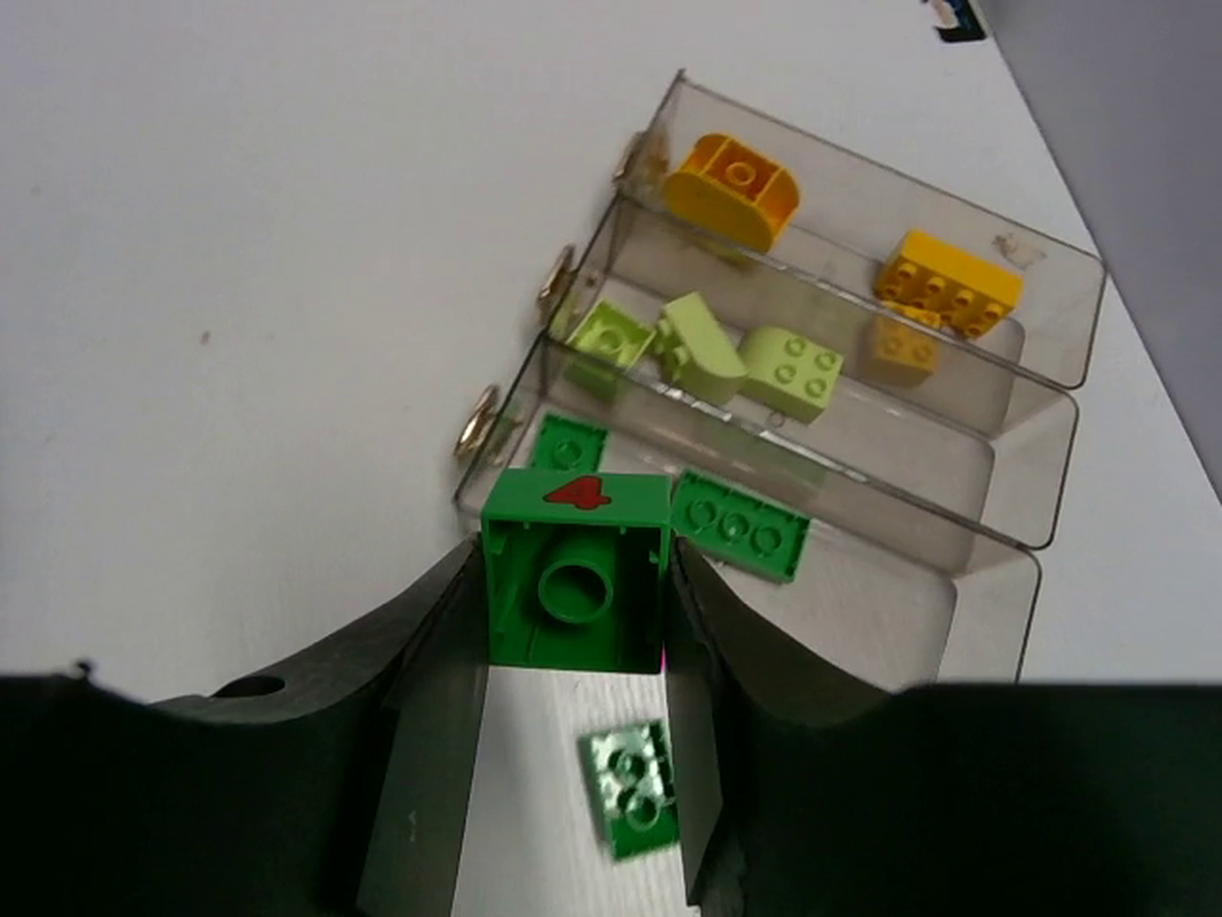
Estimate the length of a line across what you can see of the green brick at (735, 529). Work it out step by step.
Actual size ≈ 3.2 cm
Opposite edges: (724, 558), (750, 494)
Size in pixels = sqrt((750 - 724)^2 + (558 - 494)^2) = 69 px
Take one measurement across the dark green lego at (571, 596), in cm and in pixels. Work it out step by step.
Actual size ≈ 3.7 cm
Opposite edges: (568, 669), (578, 475)
Size in pixels = sqrt((578 - 568)^2 + (669 - 475)^2) = 194 px
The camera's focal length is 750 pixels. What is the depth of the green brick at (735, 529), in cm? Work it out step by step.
Depth = focal length * actual size / size in pixels = 750 * 3.2 / 69 = 34.8 cm
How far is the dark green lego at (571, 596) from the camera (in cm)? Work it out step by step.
Depth = focal length * actual size / size in pixels = 750 * 3.7 / 194 = 14.3 cm
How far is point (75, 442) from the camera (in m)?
0.33
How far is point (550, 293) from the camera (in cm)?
33.2
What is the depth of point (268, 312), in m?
0.36
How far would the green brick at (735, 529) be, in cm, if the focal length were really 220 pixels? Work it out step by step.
Depth = focal length * actual size / size in pixels = 220 * 3.2 / 69 = 10.2 cm
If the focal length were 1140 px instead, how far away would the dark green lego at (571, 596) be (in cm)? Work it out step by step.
Depth = focal length * actual size / size in pixels = 1140 * 3.7 / 194 = 21.7 cm
